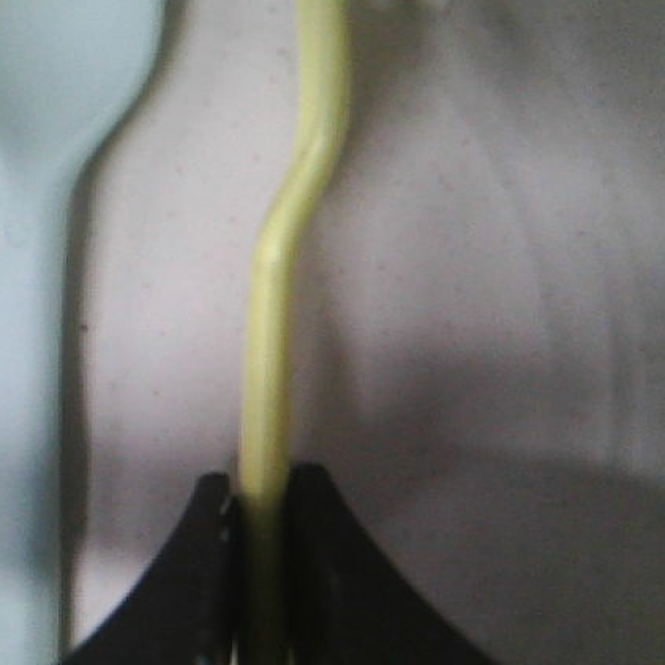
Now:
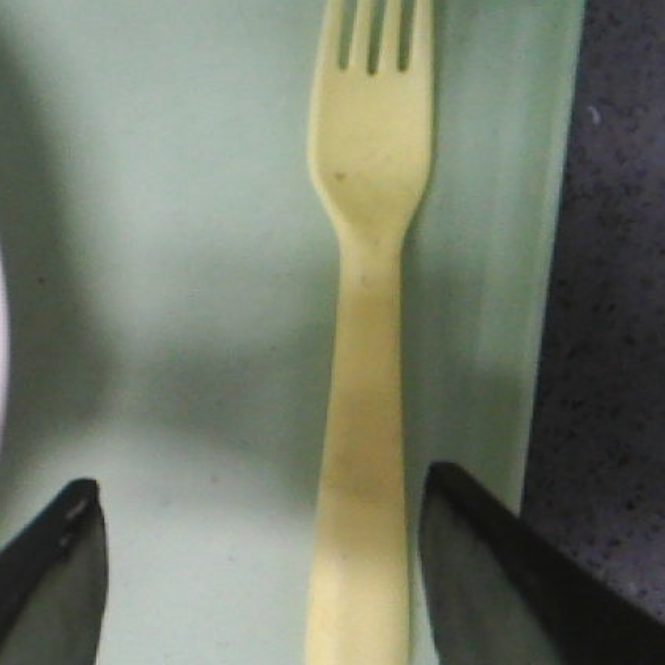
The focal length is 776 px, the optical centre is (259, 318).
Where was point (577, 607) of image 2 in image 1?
on the gripper
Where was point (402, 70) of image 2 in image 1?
out of view
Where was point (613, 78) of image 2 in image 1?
out of view
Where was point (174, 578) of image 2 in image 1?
out of view
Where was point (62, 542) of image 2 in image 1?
on the gripper
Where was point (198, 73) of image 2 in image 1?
out of view
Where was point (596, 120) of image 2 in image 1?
out of view
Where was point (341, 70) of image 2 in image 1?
out of view
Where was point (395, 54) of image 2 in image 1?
out of view
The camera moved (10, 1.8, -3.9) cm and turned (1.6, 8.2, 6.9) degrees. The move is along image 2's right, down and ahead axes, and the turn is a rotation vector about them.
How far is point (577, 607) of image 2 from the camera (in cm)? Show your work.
Match in image 1: it moves with the camera, so can't triangulate
Depth ≈ 7.6 cm
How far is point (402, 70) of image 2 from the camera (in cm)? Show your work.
Match in image 1: out of view, so can't triangulate
Depth ≈ 15.7 cm
